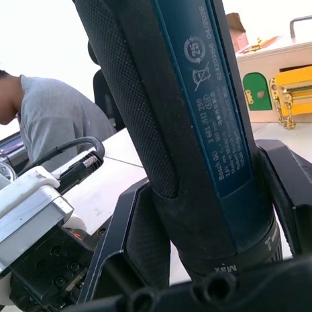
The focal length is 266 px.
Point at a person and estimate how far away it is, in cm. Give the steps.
Location: (41, 117)
Edge pixels: (27, 155), (49, 78)
Size in the image = √((49 − 27)² + (155 − 78)²) = 80 px
Real size ≈ 27.2 cm
Distance = focal length × real size / size in the image = 266 × 27.2 / 80 = 90.4 cm
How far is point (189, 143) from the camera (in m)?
0.062
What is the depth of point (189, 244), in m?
0.077
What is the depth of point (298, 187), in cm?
6.0
